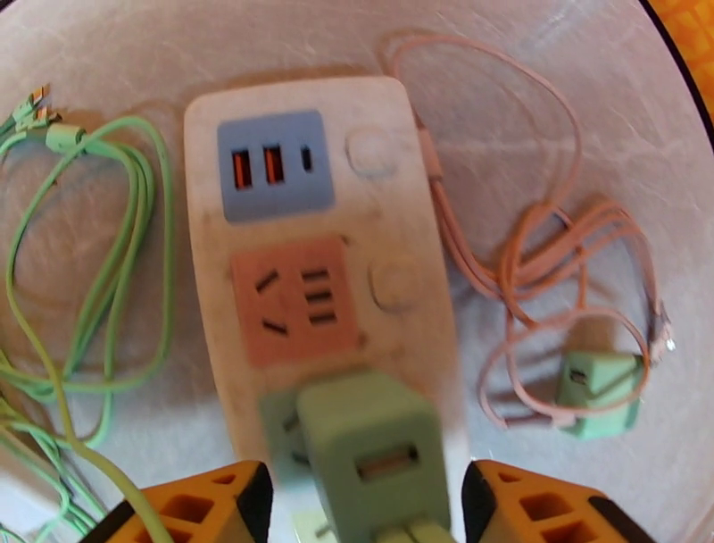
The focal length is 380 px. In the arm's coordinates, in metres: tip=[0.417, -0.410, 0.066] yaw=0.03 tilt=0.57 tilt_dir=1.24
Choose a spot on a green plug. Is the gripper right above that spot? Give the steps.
Green plug: at (369, 428)
Going straight down, the gripper lands at: (368, 470)
Offset right in the picture ≈ -0.006 m
Offset up in the picture ≈ 0.021 m
Picture right, in the arm's axes = (cos(yaw), sin(yaw)) = (cos(0.03), sin(0.03)) = (1.000, 0.030)
Picture up, in the arm's axes = (-sin(yaw), cos(yaw)) = (-0.030, 1.000)
Move = offset right × picture right + offset up × picture up = -0.006 × (1.000, 0.030) + 0.021 × (-0.030, 1.000) = (-0.007, 0.021) m
Target = tip + move = (0.417, -0.410) + (-0.007, 0.021) = (0.410, -0.389) m
Distance to move = √((-0.007)² + 0.021²) = 0.022 m
Lined up (within 0.02 m)? 0.022 ≥ 0.02, so no
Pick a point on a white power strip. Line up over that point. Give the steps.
White power strip: at (392, 107)
Going straight down, the gripper lands at: (368, 470)
Offset right in the picture ≈ 0.013 m
Offset up in the picture ≈ 0.110 m
Picture right, in the arm's axes = (cos(yaw), sin(yaw)) = (cos(0.03), sin(0.03)) = (1.000, 0.030)
Picture up, in the arm's axes = (-sin(yaw), cos(yaw)) = (-0.030, 1.000)
Move = offset right × picture right + offset up × picture up = 0.013 × (1.000, 0.030) + 0.110 × (-0.030, 1.000) = (0.010, 0.110) m
Target = tip + move = (0.417, -0.410) + (0.010, 0.110) = (0.427, -0.300) m
Distance to move = √(0.010² + 0.110²) = 0.110 m
Lined up before moving (within 0.02 m)? 0.110 ≥ 0.02, so no
